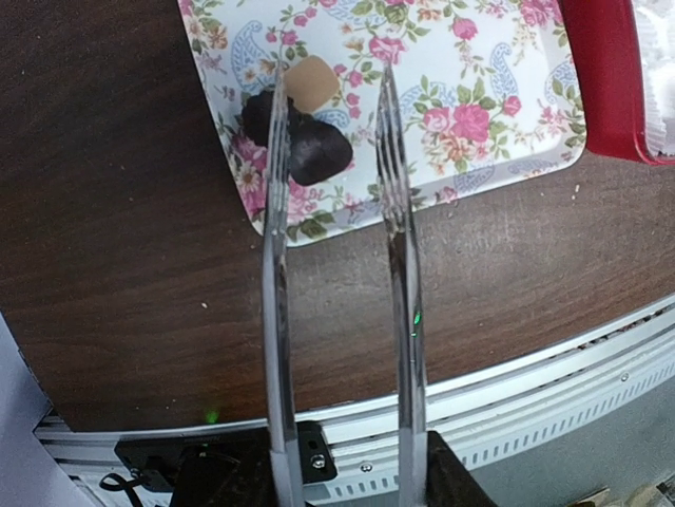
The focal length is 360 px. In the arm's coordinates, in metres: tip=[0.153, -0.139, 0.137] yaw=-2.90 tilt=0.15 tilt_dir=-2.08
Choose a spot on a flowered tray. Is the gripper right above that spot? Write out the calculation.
Flowered tray: at (493, 110)
Where the gripper would land: (328, 282)
Error right in the image ≈ 0.097 m
Error up in the image ≈ 0.108 m
Image right, in the arm's axes = (cos(yaw), sin(yaw)) = (cos(-2.90), sin(-2.90)) = (-0.971, -0.239)
Image up, in the arm's axes = (-sin(yaw), cos(yaw)) = (0.239, -0.971)
Move = error right × image right + error up × image up = 0.097 × (-0.971, -0.239) + 0.108 × (0.239, -0.971) = (-0.068, -0.128) m
New position = tip + move = (0.153, -0.139) + (-0.068, -0.128) = (0.085, -0.267) m
Distance to move = √((-0.068)² + (-0.128)²) = 0.145 m
Lined up (within 0.02 m)? 0.145 ≥ 0.02, so no
